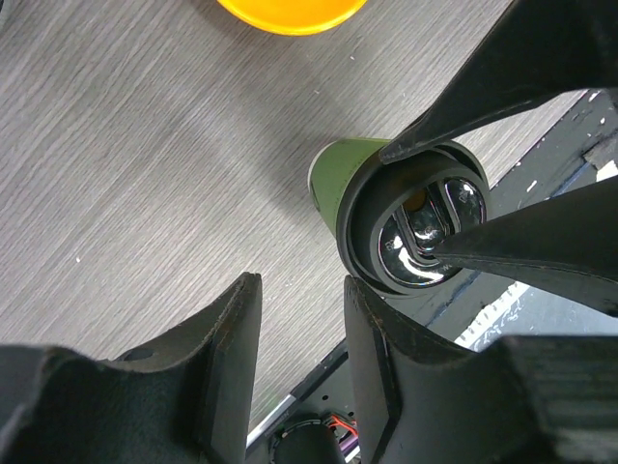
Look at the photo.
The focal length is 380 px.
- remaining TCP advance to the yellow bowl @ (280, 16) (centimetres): 14
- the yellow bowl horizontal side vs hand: left
